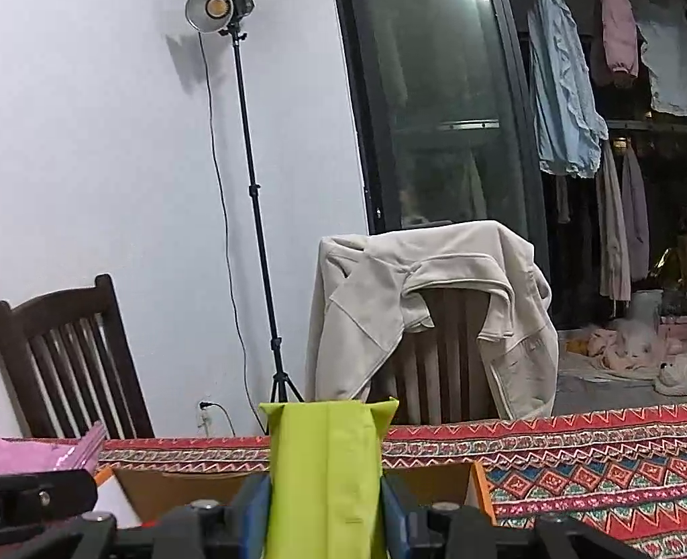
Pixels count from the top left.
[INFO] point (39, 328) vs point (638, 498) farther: point (39, 328)
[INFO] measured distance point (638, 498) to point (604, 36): 2.53 meters
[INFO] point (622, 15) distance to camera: 2.05 meters
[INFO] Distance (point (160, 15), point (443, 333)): 1.51 meters
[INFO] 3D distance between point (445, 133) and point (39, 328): 1.62 meters
